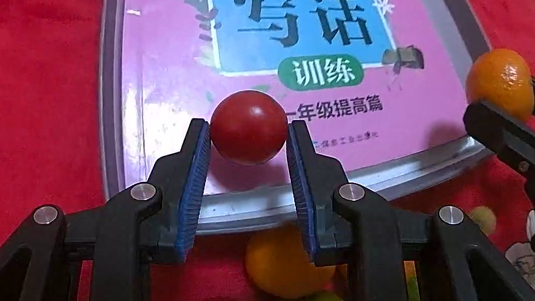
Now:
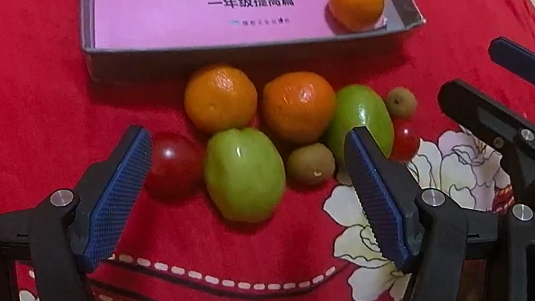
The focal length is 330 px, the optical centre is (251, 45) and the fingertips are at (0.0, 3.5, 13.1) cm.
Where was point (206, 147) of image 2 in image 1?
out of view
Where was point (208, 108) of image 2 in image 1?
[275, 275]
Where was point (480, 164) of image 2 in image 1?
[534, 271]
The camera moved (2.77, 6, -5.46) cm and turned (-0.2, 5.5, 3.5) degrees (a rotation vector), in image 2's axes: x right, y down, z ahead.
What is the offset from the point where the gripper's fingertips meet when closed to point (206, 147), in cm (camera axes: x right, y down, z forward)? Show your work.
Match in image 1: out of view, so can't triangulate
Estimated depth ≈ 15.7 cm
Right of the camera ≈ -2.2 cm
Down from the camera ≈ 5.1 cm
Offset = (right, down, depth) - fingertips = (-2.2, 5.1, 15.7) - (0.0, 3.5, 13.1) = (-2.2, 1.6, 2.6) cm
Would closing now pinch that exact spot? no
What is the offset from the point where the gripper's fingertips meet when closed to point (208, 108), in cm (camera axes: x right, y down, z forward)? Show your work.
Match in image 1: (275, 275)
Lens distortion: too large to triangulate
Estimated depth ≈ 16.2 cm
Right of the camera = (x - centre x) * depth / focal length = (208 - 251) * 16.2 / 330 = -2.1 cm
Down from the camera = (y - centre y) * depth / focal length = (108 - 45) * 16.2 / 330 = 3.1 cm
Offset = (right, down, depth) - fingertips = (-2.1, 3.1, 16.2) - (0.0, 3.5, 13.1) = (-2.1, -0.4, 3.1) cm
Would closing now pinch that exact spot? no
